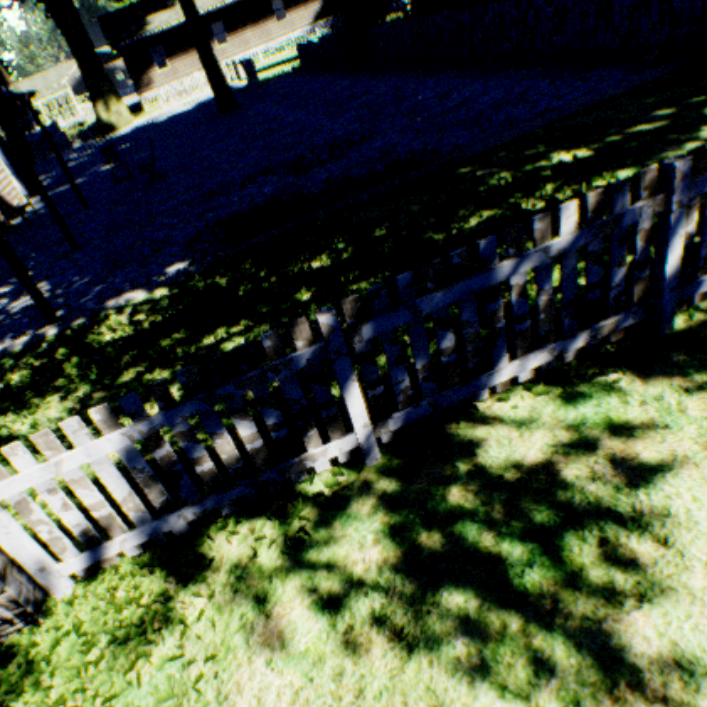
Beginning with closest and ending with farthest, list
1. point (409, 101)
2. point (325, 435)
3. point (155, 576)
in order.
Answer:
point (155, 576)
point (325, 435)
point (409, 101)

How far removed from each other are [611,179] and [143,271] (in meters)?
7.41

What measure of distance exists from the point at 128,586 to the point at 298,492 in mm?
1396

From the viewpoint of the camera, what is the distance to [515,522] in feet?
10.9

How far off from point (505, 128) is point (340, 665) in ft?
32.6

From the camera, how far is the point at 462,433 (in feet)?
13.5

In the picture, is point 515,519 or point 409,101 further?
point 409,101

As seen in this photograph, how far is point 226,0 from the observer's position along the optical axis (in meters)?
42.9

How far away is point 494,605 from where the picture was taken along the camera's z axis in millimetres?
2890

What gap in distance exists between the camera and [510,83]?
13.4 m

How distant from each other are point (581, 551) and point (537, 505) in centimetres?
40

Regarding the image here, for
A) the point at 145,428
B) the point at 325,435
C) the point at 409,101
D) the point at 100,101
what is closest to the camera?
the point at 145,428

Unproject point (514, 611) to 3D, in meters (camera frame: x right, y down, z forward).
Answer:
(0.86, 1.41, 2.83)

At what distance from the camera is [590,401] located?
4.08 metres

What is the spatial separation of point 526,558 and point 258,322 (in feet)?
14.6

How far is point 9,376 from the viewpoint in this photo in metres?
7.41

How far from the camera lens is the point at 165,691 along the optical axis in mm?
2850

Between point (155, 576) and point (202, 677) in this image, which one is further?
point (155, 576)

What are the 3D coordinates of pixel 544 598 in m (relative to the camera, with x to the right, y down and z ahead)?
(1.02, 1.34, 2.86)

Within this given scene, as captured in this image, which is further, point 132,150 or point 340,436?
point 132,150

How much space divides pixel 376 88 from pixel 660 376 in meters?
16.8

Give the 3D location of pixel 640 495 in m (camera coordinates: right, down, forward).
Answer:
(1.69, 0.87, 3.29)

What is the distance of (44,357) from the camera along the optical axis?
7.62 meters
